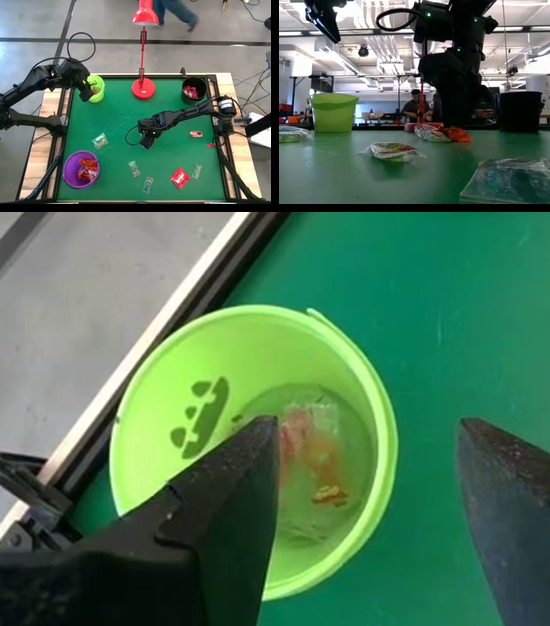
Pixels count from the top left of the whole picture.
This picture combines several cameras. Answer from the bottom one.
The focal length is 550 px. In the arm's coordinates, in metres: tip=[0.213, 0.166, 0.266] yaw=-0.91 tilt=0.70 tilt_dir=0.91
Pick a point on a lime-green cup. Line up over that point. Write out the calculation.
Lime-green cup: at (139, 416)
Where the gripper would land: (421, 504)
Error right in the picture ≈ -0.149 m
Error up in the picture ≈ 0.044 m
Picture right, in the arm's axes = (cos(yaw), sin(yaw)) = (cos(-0.91), sin(-0.91)) = (0.614, -0.790)
Picture up, in the arm's axes = (-sin(yaw), cos(yaw)) = (0.790, 0.614)
Move = error right × picture right + error up × picture up = -0.149 × (0.614, -0.790) + 0.044 × (0.790, 0.614) = (-0.057, 0.145) m
Target = tip + move = (0.213, 0.166) + (-0.057, 0.145) = (0.156, 0.311) m
Distance to move = √((-0.057)² + 0.145²) = 0.156 m
Lined up before the move (within 0.02 m)? 0.156 ≥ 0.02, so no
